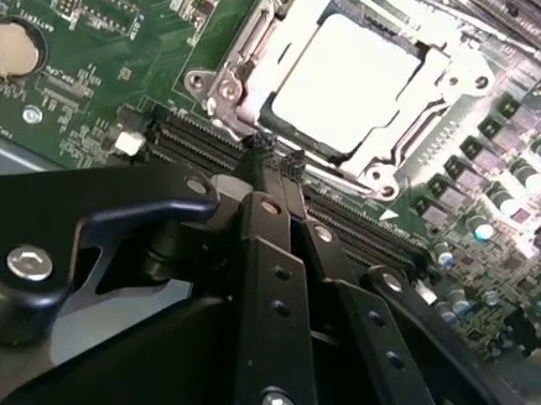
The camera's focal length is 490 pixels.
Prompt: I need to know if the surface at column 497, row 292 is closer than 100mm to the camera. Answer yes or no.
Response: No.

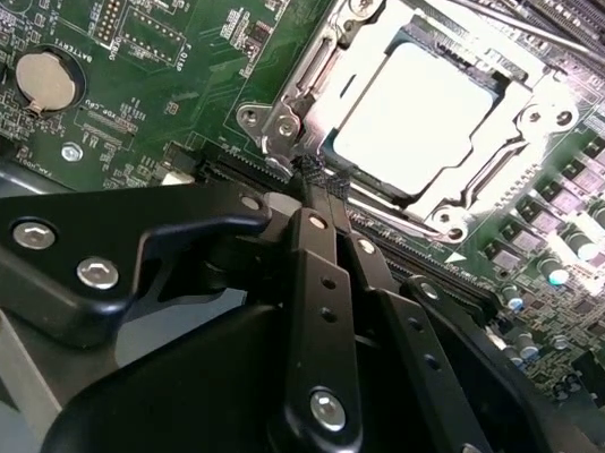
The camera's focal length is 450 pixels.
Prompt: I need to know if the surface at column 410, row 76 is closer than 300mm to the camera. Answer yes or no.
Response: Yes.

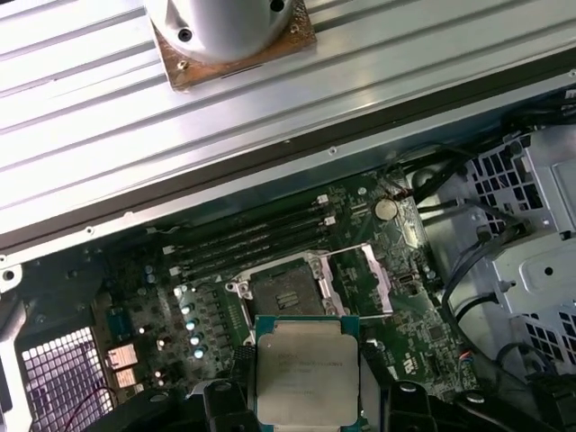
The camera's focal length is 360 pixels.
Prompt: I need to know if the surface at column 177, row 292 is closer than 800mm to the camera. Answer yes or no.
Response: Yes.

